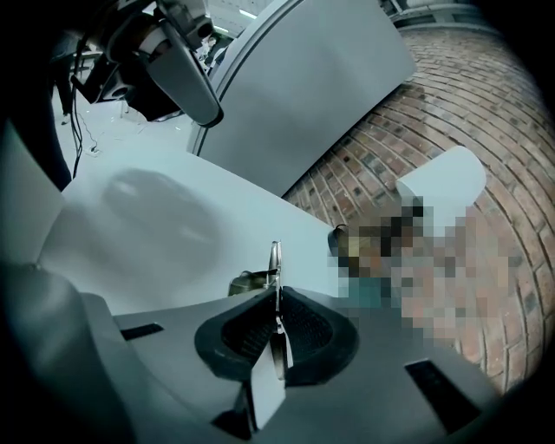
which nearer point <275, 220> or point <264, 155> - point <275, 220>
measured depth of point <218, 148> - 49.6 centimetres
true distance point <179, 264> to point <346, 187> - 56.2 centimetres
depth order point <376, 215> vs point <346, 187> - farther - point <346, 187>
